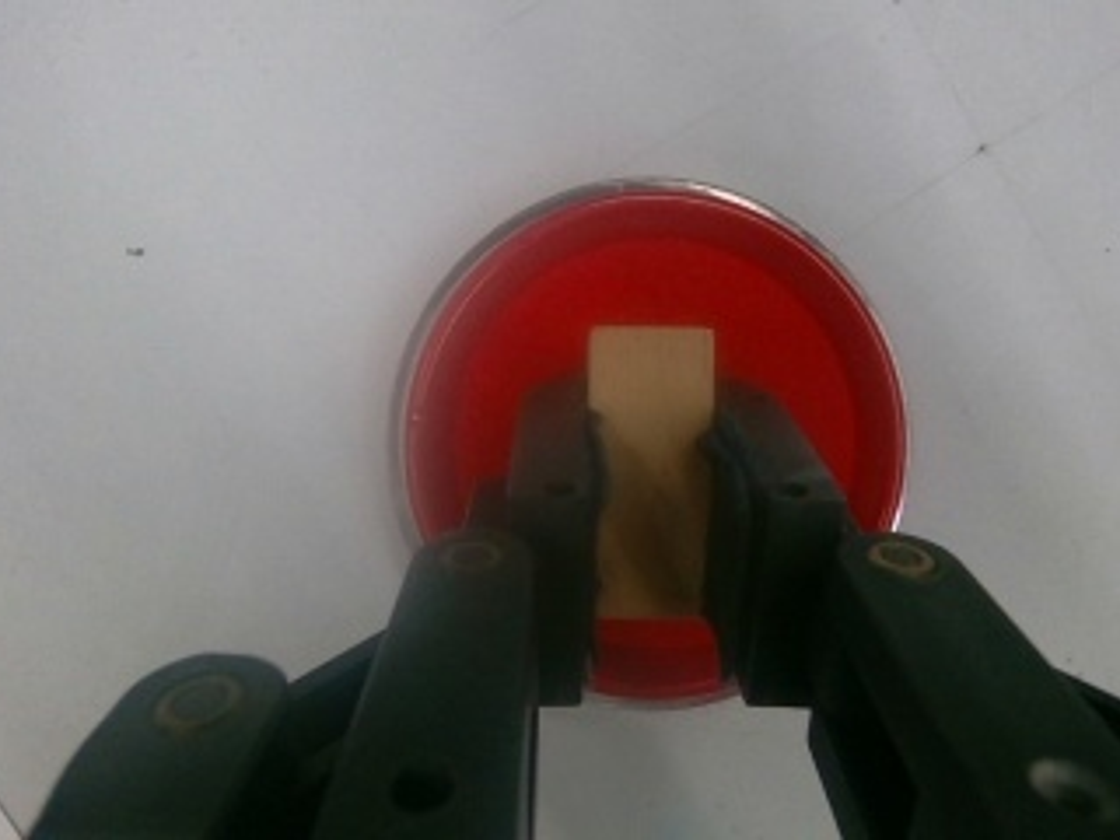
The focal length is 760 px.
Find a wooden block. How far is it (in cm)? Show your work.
Location: (649, 362)
Opposite edges: (651, 327), (651, 614)
Span in the image = 614 − 327 = 287 px
Actual span ≈ 3.5 cm
Depth = focal length × actual span ÷ span in the image = 760 × 3.5 ÷ 287 = 9.3 cm
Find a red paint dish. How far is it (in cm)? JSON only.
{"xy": [635, 253], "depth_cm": 11.5}
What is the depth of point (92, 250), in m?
0.119
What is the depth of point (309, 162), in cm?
12.2
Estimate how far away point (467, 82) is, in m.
0.125
